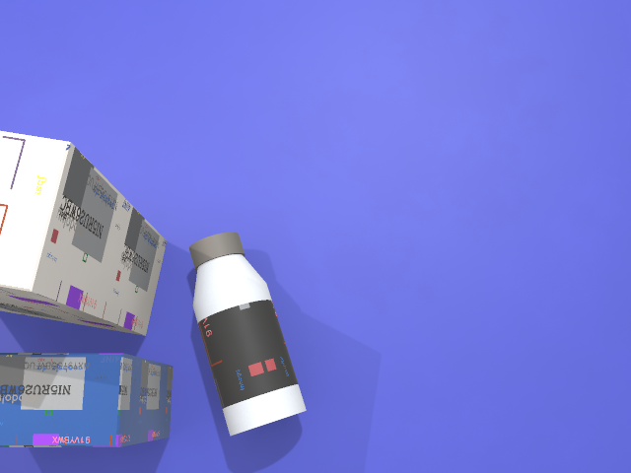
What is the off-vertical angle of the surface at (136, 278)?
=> 0°
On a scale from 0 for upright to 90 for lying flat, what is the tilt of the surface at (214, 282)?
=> 63°
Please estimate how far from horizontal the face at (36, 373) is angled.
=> 0°
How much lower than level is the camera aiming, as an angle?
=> 77°
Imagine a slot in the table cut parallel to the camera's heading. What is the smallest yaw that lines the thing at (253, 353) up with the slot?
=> 14°
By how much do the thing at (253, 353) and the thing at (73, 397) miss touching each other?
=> 2.4 cm
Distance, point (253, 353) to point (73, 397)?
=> 10.0 cm
